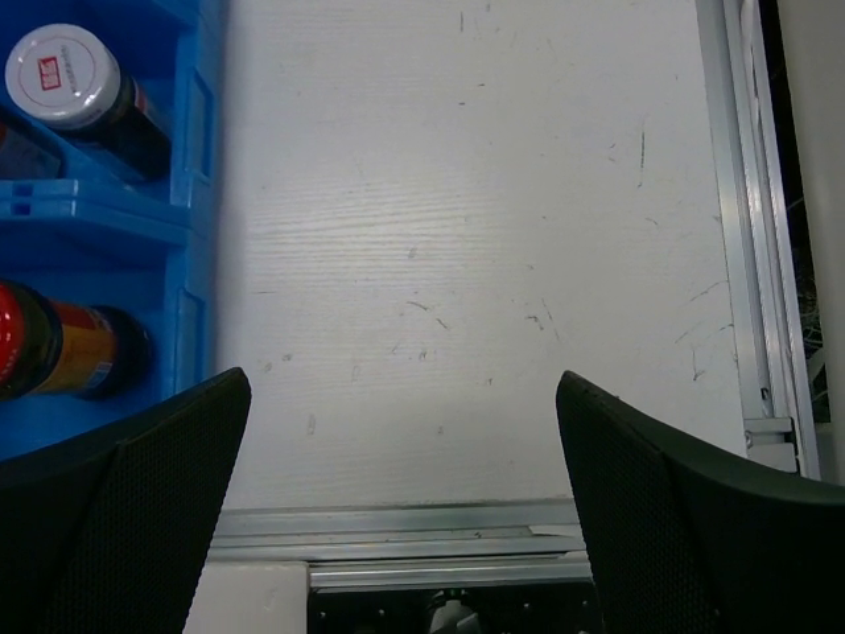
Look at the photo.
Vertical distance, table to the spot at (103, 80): 4in.
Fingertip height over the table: 9in.
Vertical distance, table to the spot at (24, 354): 5in.
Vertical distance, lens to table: 15in.
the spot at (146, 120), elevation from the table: 2in.
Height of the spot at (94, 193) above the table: 4in.
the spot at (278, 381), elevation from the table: 0in.
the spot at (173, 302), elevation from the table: 2in.
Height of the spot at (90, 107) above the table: 4in.
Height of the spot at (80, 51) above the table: 4in.
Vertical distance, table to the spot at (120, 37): 2in.
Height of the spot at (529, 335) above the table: 0in.
